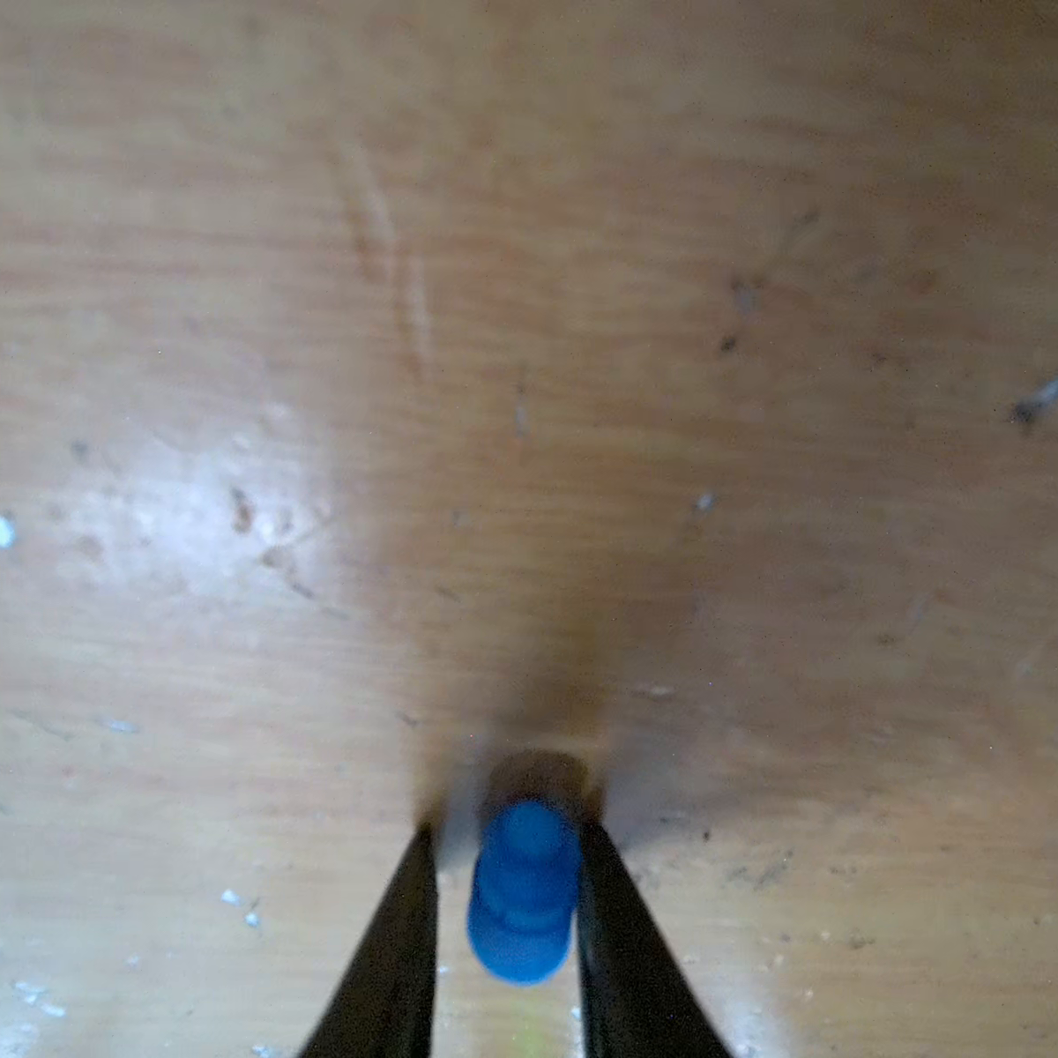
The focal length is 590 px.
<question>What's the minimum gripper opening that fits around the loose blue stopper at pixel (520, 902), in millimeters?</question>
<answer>14 mm</answer>
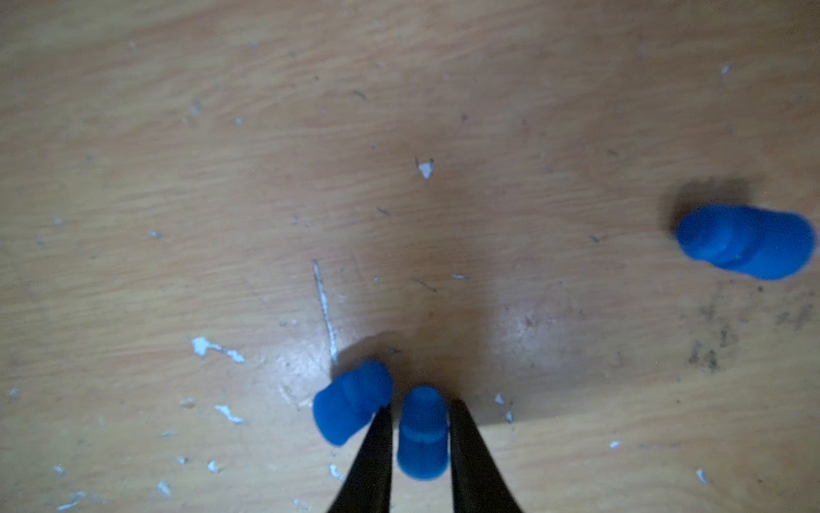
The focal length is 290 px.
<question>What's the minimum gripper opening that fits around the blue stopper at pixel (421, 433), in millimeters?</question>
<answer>14 mm</answer>
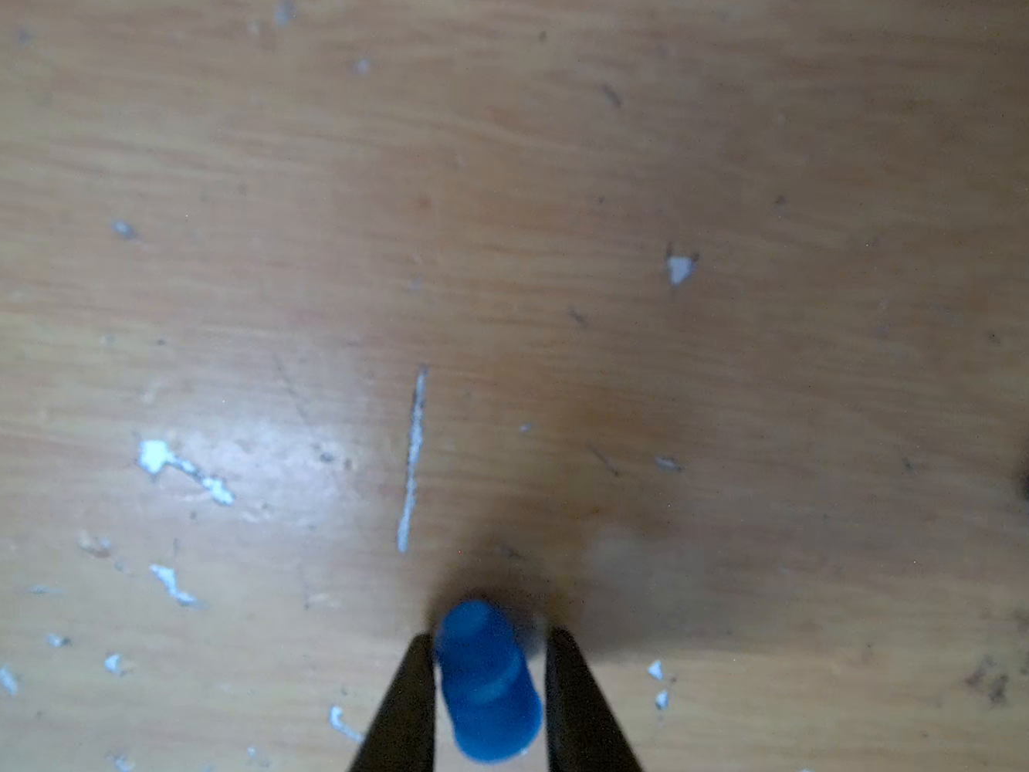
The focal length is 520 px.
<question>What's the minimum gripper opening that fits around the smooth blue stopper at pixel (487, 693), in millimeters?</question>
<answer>14 mm</answer>
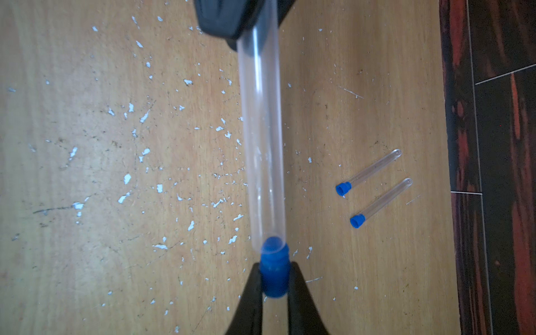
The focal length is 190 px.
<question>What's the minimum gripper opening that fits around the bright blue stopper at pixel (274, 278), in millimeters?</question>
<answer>14 mm</answer>
